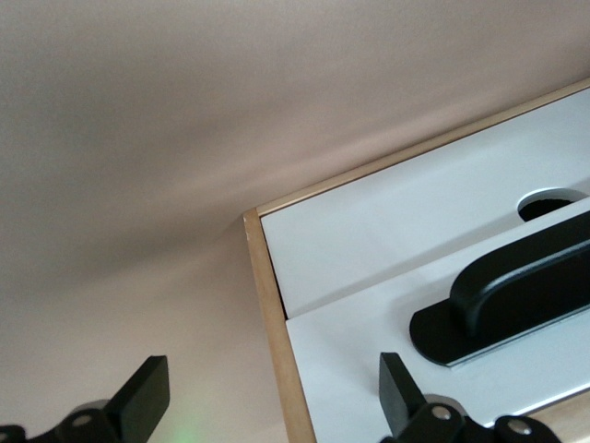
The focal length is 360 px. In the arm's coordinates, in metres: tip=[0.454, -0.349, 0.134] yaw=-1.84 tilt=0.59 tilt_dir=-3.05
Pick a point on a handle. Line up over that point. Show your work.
Handle: pixel (516, 295)
Going straight down, the gripper lands at: (240, 202)
Offset right in the image ≈ 0.109 m
Offset up in the image ≈ 0.026 m, ignoring height (the point only appears below the landing spot because of the viewpoint)
Image right, in the arm's axes = (cos(yaw), sin(yaw)) = (cos(-1.84), sin(-1.84)) = (-0.266, -0.964)
Image up, in the arm's axes = (-sin(yaw), cos(yaw)) = (0.964, -0.266)
Move = offset right · image right + offset up · image up = 0.109 · (-0.266, -0.964) + 0.026 · (0.964, -0.266) = (-0.004, -0.112) m
New position = tip + move = (0.454, -0.349) + (-0.004, -0.112) = (0.450, -0.461) m
Distance to move = √((-0.004)² + (-0.112)²) = 0.112 m
Lined up before moving (within 0.02 m)? 0.112 ≥ 0.02, so no
